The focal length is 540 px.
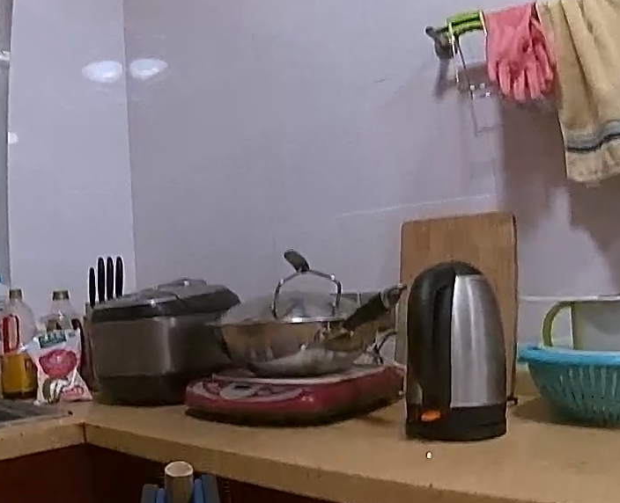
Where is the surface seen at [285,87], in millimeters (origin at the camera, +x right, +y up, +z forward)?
(-46, 430, 1373)

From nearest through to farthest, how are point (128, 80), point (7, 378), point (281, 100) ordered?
point (7, 378), point (281, 100), point (128, 80)

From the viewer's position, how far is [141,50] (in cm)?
174.5

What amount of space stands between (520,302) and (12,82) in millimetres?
1490

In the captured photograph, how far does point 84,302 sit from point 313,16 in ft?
3.14

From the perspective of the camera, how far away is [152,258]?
64.69 inches

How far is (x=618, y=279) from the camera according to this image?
89.5cm

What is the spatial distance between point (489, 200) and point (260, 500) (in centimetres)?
74.0

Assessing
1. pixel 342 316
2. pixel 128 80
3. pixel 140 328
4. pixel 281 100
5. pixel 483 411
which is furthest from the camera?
pixel 128 80

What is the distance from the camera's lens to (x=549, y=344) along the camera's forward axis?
77.4 cm

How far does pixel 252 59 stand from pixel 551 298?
3.249ft

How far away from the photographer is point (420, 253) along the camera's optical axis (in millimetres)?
1108

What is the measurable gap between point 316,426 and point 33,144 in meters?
1.22

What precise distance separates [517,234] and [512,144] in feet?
0.59

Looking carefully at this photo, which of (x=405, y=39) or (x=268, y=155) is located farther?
(x=268, y=155)

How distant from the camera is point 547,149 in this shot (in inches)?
38.98

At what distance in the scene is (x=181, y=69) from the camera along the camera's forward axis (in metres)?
1.61

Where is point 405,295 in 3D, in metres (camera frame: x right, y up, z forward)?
(0.132, -0.056, 0.736)

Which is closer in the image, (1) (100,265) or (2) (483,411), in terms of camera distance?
(2) (483,411)

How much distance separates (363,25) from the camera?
48.98 inches

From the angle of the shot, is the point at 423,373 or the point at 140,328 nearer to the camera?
the point at 423,373

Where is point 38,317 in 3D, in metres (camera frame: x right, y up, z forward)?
(-0.665, -0.147, 1.205)

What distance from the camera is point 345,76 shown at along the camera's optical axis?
126.9 cm
